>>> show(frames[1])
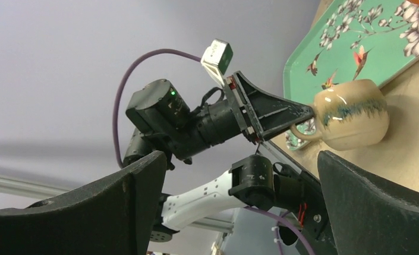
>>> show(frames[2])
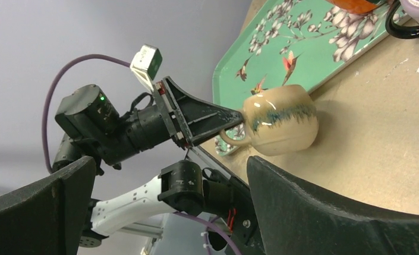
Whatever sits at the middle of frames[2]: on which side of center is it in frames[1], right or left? right
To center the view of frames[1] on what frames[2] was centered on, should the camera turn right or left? right
